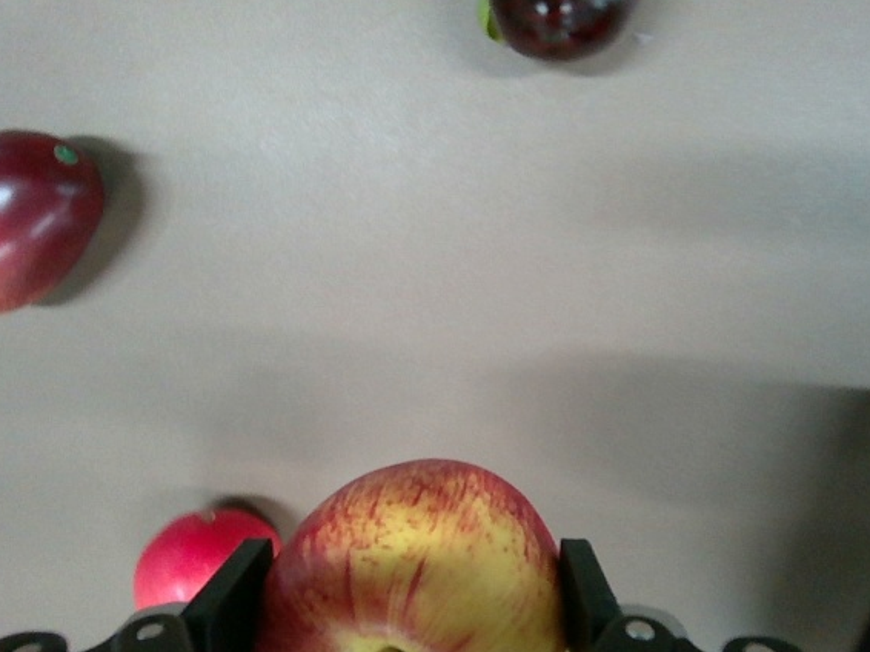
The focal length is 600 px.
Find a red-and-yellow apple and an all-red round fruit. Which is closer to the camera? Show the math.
Red-and-yellow apple: pixel (411, 597), depth ≈ 12.0 cm
All-red round fruit: pixel (28, 189), depth ≈ 25.8 cm
Comparison: 12.0 < 25.8
Closer: red-and-yellow apple
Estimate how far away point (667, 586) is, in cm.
32.0
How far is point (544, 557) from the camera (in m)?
0.137
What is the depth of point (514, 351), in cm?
29.5
